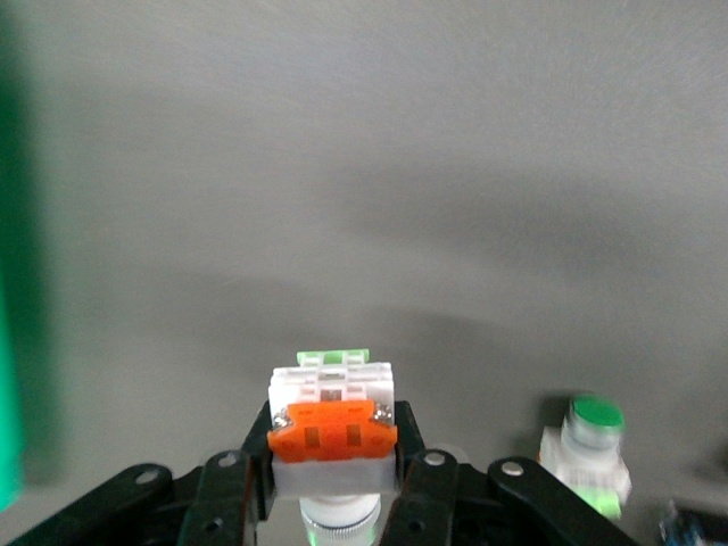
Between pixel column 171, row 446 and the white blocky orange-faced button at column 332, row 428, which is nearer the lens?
The white blocky orange-faced button at column 332, row 428.
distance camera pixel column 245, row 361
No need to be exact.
25 cm.
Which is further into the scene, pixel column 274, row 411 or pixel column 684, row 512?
Pixel column 684, row 512.
